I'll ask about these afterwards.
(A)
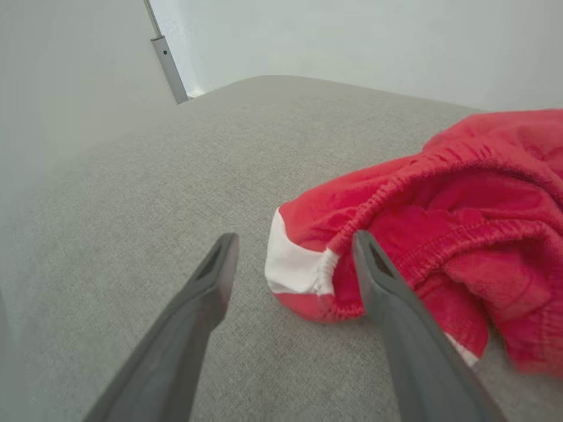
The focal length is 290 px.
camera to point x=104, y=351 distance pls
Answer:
17.6 cm
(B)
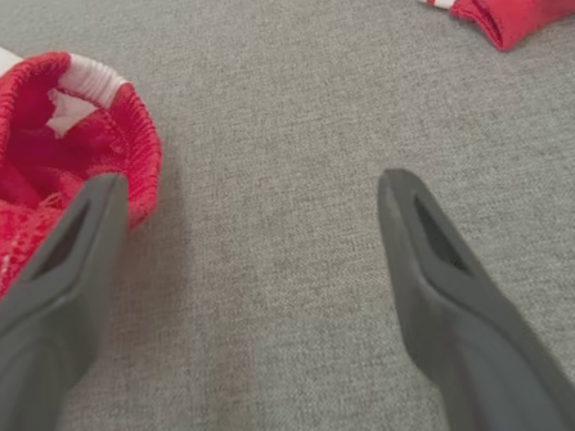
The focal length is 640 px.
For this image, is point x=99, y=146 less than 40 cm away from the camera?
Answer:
yes
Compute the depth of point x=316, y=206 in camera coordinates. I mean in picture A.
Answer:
15.3 cm
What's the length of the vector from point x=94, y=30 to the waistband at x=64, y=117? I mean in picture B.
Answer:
11.5 cm
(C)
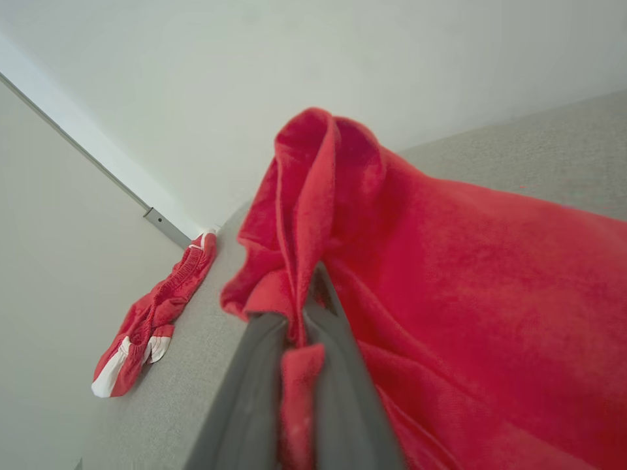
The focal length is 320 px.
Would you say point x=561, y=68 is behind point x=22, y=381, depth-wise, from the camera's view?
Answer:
no
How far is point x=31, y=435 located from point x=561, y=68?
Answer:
127.6 cm
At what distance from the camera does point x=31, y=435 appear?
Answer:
73.5 cm
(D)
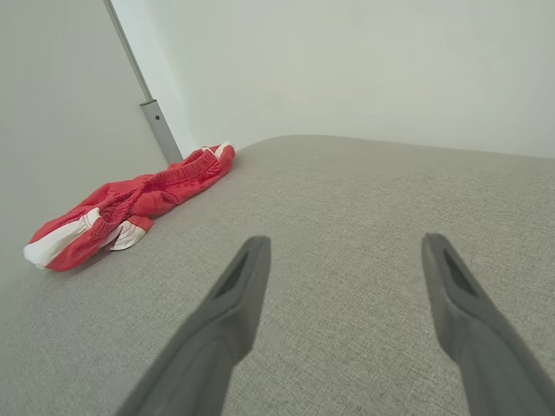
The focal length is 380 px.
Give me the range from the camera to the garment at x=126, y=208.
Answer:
43.9 cm
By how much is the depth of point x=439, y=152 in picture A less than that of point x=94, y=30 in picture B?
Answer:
18.4 cm
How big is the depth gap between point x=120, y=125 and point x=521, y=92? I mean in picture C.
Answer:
48.0 cm
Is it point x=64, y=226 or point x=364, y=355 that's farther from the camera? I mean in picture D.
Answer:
point x=64, y=226
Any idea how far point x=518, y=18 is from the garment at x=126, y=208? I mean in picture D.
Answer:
51.5 cm
